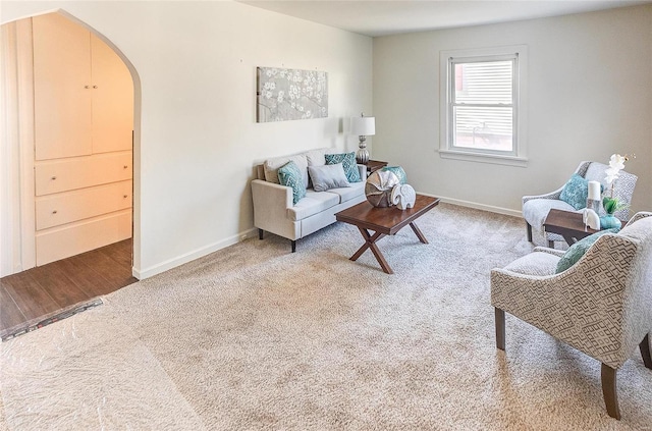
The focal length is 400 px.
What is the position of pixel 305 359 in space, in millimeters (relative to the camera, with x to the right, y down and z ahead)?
(-122, 842, 2350)

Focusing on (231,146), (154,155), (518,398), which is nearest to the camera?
(518,398)

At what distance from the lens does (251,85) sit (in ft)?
13.7

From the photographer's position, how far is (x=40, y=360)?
2344 millimetres

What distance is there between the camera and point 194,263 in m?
3.78

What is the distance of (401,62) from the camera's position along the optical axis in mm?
5859

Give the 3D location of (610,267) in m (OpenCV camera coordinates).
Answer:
(1.25, 0.23, 1.76)

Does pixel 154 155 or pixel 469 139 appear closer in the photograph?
pixel 154 155

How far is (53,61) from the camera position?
3596mm

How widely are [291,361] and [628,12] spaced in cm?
479

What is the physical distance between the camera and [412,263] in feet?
12.2

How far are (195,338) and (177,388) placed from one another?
0.48 meters

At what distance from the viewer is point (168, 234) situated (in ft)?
11.9

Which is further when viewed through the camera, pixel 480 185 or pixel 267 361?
pixel 480 185

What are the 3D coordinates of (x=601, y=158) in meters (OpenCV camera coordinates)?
(3.12, -0.65, 4.53)

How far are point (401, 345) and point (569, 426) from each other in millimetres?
925

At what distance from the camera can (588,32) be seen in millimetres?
4383

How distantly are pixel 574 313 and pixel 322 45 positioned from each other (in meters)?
4.33

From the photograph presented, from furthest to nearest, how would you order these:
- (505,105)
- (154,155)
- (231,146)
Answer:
(505,105), (231,146), (154,155)

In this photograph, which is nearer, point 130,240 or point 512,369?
point 512,369

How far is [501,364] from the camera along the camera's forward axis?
2.28 m

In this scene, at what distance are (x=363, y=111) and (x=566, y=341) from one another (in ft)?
15.5

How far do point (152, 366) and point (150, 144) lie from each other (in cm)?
186
